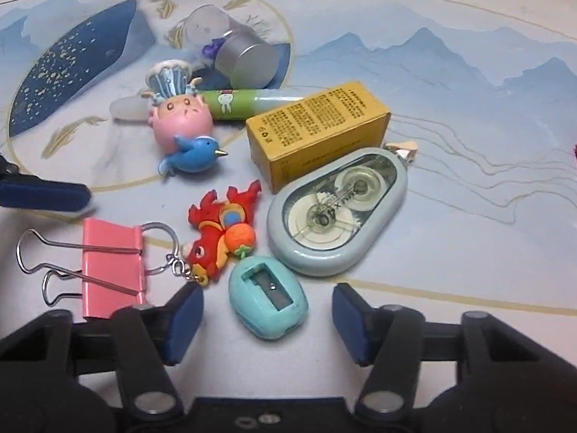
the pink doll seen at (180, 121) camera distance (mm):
203
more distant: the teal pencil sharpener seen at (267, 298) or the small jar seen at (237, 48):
small jar
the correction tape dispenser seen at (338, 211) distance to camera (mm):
190
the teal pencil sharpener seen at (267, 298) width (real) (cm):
3.0
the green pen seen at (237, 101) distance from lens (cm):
22.7
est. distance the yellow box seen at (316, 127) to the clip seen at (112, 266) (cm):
12.3
